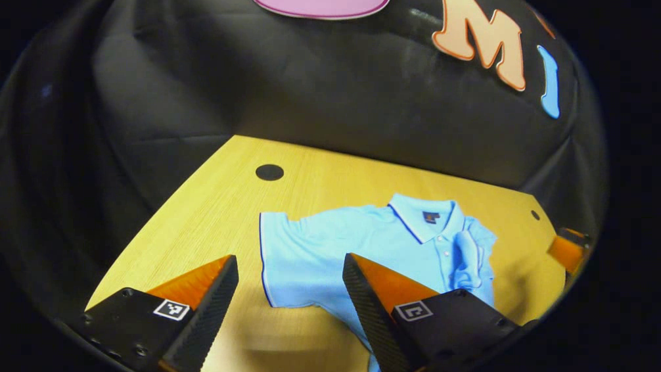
- At what distance from the camera does the light blue polo shirt at pixel 334,242 appear?
- 27.3 cm
- What's the depth to the wooden table at pixel 215,210?
- 26.5 cm
- I'd like to know which is nearer the camera: the spot at 459,123 or the spot at 147,194.
- the spot at 459,123
- At what distance from the camera does the spot at 242,296 appear?
- 17.8 cm
- What distance separates the spot at 214,172 from the camera?
- 33.3 cm
- Estimate the distance between the camera and the spot at 288,312.
- 17.7 cm
